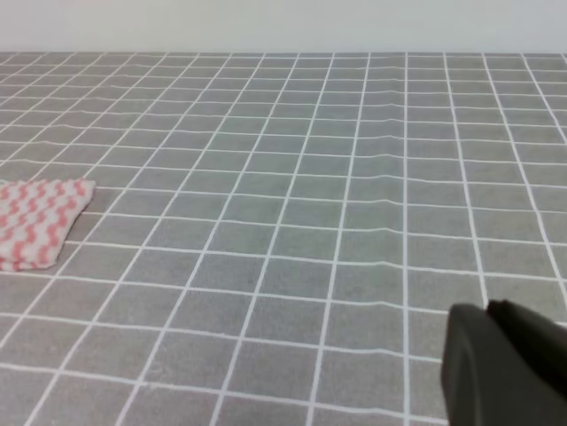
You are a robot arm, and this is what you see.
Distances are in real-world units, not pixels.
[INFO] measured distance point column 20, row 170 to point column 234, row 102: 0.238 metres
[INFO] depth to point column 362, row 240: 0.388 metres
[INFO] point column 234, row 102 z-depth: 0.619 metres
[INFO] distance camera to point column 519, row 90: 0.598 metres
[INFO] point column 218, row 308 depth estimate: 0.337 metres
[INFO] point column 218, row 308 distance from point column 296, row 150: 0.221 metres
